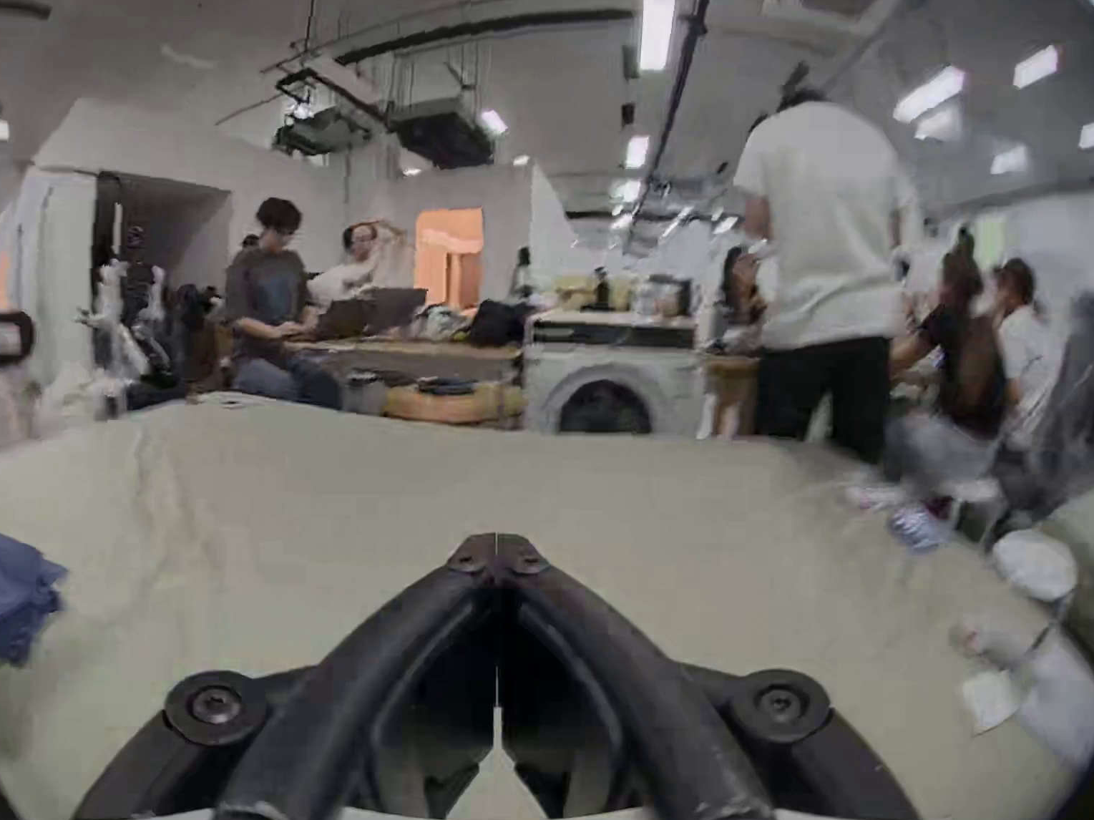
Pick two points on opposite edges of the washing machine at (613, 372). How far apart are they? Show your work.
Real size ≈ 63.1 cm
Edges: (524, 370), (704, 376)
Size in the image = √((704 - 524)² + (376 - 370)²) = 180 px
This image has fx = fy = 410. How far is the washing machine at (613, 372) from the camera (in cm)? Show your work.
Distance = focal length × real size / size in the image = 410 × 63.1 / 180 = 143.7 cm
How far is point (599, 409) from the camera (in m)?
1.405
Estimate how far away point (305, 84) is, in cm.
434.4
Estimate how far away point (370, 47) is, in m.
3.479
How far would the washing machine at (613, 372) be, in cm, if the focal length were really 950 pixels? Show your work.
Distance = focal length × real size / size in the image = 950 × 63.1 / 180 = 333.0 cm
